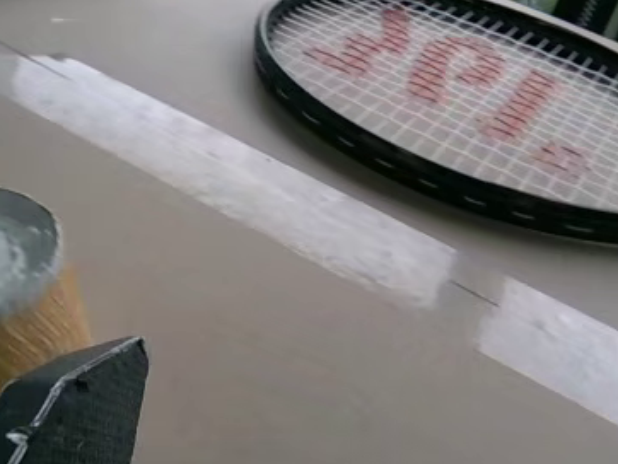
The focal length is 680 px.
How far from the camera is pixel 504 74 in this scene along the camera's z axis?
1.513 ft

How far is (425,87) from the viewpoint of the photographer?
0.433 meters

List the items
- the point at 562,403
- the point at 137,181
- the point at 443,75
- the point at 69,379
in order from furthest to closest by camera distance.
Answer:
1. the point at 443,75
2. the point at 137,181
3. the point at 562,403
4. the point at 69,379

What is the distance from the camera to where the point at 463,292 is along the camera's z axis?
1.024 ft

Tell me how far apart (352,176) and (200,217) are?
88 millimetres

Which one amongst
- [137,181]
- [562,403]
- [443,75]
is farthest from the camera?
[443,75]

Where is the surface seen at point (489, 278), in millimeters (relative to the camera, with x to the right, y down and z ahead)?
(86, 23, 321)

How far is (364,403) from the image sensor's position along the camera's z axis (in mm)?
251

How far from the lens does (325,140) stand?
1.261 ft

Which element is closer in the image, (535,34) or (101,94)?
(101,94)

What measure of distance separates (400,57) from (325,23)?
2.40 inches

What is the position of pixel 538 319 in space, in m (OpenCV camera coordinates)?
(0.106, 0.041, 0.305)

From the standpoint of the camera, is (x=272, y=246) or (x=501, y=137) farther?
(x=501, y=137)

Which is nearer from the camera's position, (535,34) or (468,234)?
(468,234)

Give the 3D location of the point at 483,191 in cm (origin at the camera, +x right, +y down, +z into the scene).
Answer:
(9.0, -2.0, 34.7)

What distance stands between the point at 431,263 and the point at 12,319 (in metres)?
0.202

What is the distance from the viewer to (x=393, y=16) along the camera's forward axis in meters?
0.500

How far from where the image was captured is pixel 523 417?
0.258 m

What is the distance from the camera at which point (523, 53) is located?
48.6 centimetres

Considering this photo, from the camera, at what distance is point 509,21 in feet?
1.682

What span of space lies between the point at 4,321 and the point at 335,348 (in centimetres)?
13.8

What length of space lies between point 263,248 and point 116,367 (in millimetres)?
227
